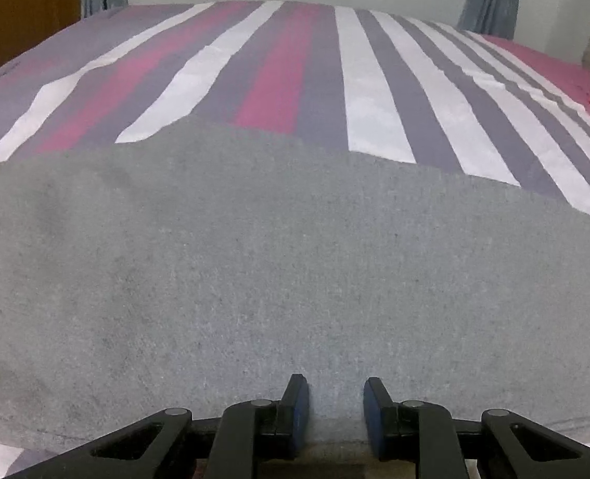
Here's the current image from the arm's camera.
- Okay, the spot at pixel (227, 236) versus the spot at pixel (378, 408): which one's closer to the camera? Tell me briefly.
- the spot at pixel (378, 408)
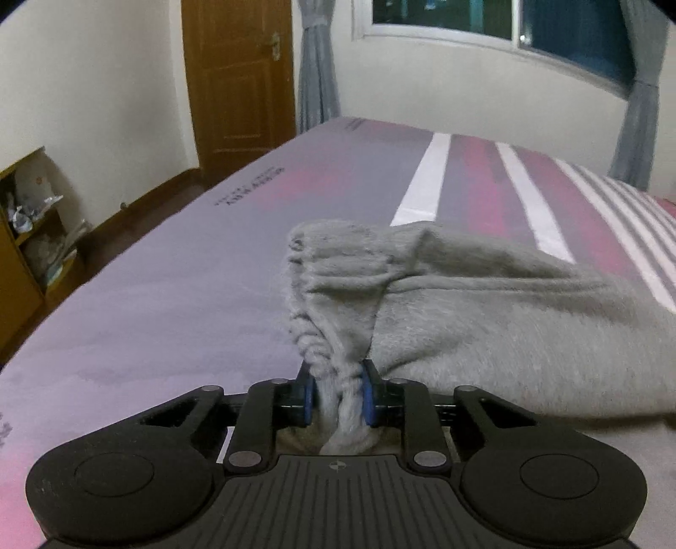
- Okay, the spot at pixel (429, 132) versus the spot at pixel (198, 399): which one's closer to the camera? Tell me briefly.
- the spot at pixel (198, 399)
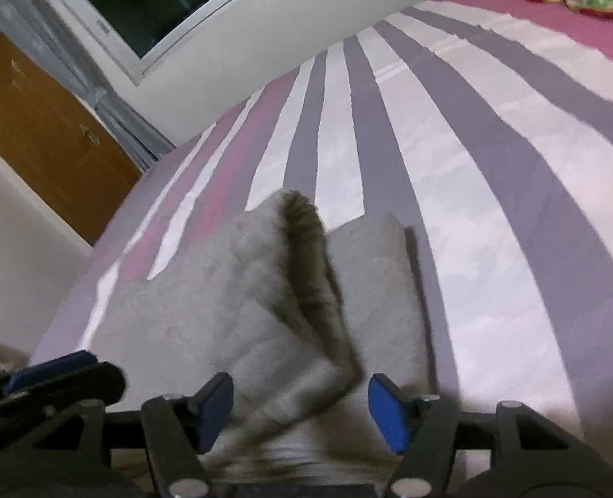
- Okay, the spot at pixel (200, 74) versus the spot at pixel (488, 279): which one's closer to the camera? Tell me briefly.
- the spot at pixel (488, 279)
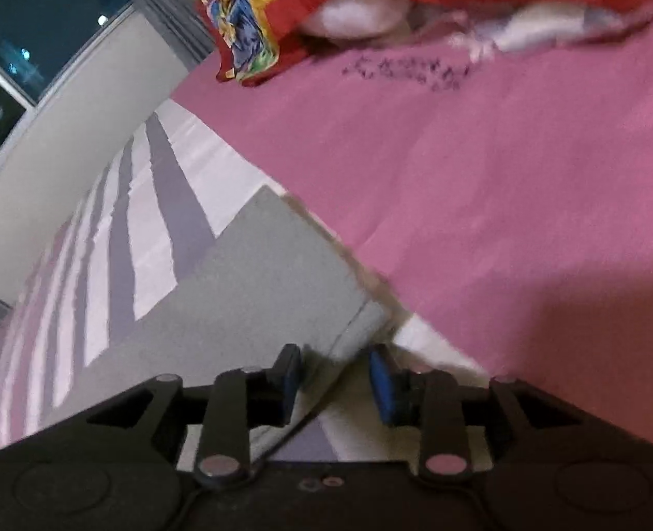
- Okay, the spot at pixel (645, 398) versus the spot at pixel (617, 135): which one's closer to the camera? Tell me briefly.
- the spot at pixel (645, 398)
